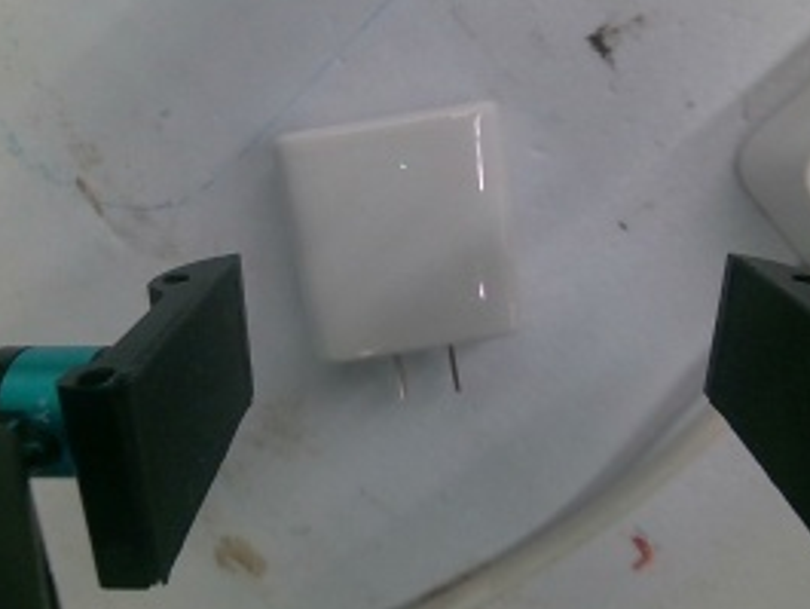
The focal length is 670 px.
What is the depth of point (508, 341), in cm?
16.8
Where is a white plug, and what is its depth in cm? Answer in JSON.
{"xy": [401, 249], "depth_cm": 16.0}
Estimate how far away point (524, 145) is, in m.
0.16
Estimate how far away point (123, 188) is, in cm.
15.8
